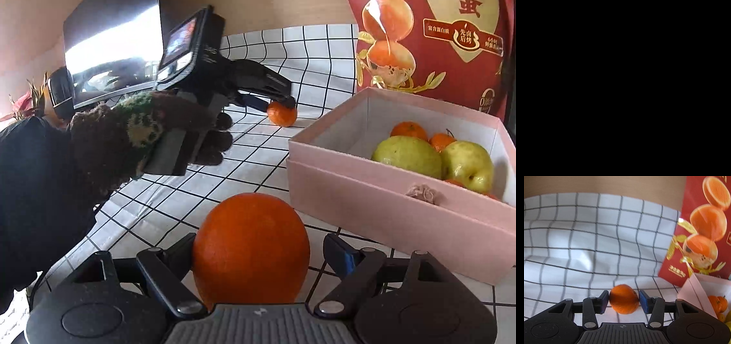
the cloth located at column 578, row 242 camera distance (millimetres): 179
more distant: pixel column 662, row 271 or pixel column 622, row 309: pixel column 662, row 271
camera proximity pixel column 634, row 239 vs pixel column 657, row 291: pixel column 657, row 291
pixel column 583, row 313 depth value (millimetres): 68
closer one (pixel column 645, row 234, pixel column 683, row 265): pixel column 683, row 265
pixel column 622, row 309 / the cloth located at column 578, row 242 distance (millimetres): 133
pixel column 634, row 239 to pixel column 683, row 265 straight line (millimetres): 127
